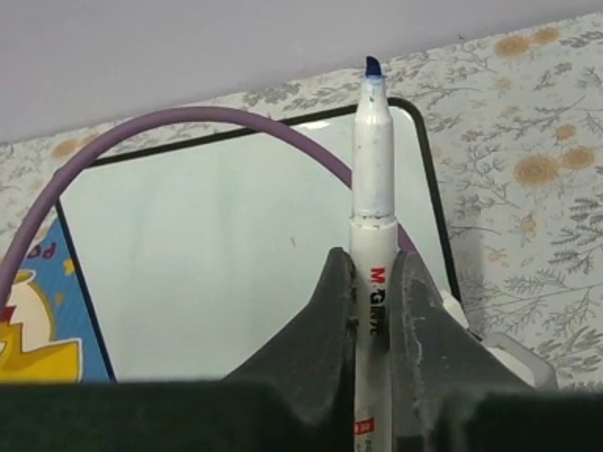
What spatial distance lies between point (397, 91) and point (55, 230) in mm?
410

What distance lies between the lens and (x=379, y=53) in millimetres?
817

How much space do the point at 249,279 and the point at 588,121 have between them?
1.184 feet

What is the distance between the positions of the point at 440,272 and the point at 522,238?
0.498ft

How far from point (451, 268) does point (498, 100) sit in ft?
1.006

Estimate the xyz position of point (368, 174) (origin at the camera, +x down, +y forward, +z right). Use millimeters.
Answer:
(-10, 131, 13)

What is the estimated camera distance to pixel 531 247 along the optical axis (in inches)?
21.78

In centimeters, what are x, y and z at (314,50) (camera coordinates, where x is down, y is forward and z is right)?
(-21.7, 82.9, 1.7)

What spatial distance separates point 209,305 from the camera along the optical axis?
20.56 inches

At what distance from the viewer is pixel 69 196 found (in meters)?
0.540

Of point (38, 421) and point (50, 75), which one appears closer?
point (38, 421)

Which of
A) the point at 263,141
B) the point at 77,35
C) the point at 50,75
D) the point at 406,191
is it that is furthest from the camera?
the point at 50,75

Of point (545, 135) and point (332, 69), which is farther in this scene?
point (332, 69)

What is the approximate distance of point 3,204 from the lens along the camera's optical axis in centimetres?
92.4

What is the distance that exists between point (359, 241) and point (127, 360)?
0.468 metres

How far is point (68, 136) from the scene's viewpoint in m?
0.979

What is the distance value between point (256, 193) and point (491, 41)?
16.55 inches

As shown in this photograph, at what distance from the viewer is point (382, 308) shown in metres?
0.106

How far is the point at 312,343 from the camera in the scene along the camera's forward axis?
9.3cm

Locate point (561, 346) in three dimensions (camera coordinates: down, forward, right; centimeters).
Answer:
(9.0, 48.9, 19.3)

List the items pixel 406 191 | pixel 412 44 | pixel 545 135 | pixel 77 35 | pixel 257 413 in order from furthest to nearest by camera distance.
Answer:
pixel 77 35 > pixel 412 44 > pixel 545 135 > pixel 406 191 > pixel 257 413

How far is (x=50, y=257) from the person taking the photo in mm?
765

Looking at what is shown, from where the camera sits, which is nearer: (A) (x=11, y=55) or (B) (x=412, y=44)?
(B) (x=412, y=44)
